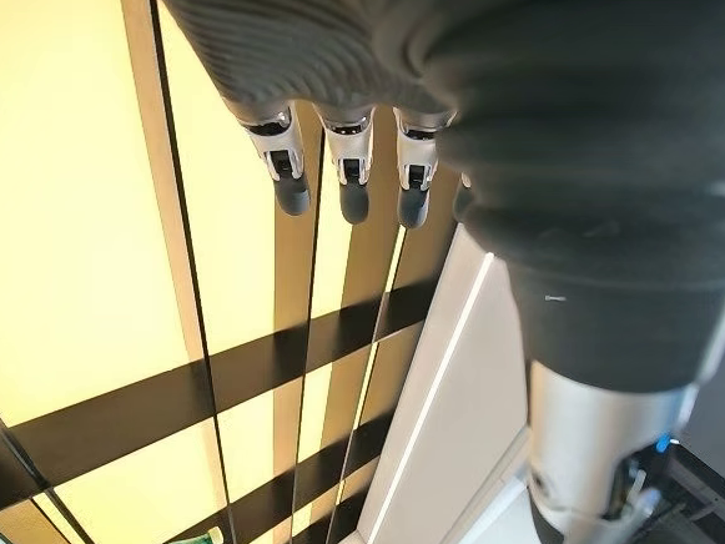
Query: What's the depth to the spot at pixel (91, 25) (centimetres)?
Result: about 55.7 centimetres
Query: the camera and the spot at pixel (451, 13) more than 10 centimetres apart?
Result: no
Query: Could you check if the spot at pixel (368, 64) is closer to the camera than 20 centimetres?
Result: yes
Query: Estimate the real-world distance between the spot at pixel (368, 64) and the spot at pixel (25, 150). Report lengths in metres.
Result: about 0.726 metres
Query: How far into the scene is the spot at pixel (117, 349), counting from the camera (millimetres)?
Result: about 867 millimetres
